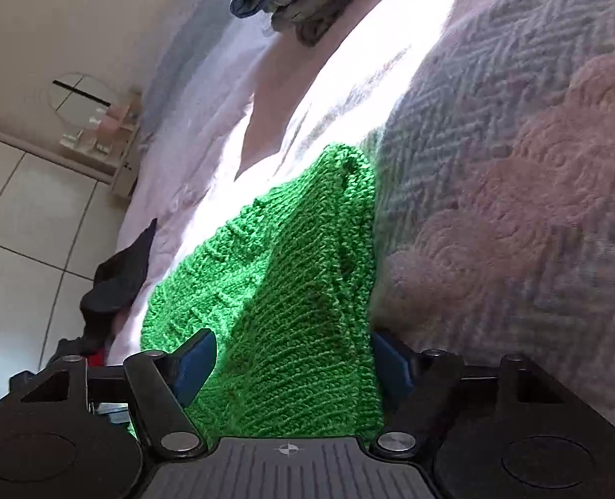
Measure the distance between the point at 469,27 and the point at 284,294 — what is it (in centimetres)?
14.7

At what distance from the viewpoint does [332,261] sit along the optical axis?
0.142 meters

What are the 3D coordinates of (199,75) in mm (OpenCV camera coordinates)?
(-331, -544, 1024)

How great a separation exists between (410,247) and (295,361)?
6.2 cm

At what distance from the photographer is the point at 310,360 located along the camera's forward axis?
0.135 meters

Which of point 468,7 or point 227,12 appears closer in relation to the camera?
point 468,7

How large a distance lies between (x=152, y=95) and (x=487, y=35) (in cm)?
163.1

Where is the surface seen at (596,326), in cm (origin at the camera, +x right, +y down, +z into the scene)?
(7.3, 1.9, 7.0)

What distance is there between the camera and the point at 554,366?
77 millimetres

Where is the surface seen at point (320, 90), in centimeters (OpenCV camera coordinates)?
(1.2, -12.9, 27.9)

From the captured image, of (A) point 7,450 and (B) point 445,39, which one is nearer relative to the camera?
(A) point 7,450

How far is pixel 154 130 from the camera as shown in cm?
145.5

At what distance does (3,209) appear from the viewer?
1.735m

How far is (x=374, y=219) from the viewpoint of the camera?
15.7 cm

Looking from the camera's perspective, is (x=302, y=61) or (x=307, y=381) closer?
(x=307, y=381)

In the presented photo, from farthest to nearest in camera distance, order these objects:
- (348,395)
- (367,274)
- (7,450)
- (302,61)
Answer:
(302,61) → (367,274) → (348,395) → (7,450)

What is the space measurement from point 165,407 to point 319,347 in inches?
2.99

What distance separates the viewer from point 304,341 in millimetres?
139

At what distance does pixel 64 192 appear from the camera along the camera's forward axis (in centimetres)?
212.6

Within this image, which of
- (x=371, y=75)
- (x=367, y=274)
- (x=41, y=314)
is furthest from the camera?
(x=41, y=314)

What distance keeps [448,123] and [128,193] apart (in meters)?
2.422

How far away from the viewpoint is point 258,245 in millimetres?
203

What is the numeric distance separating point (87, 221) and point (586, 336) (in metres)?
2.596
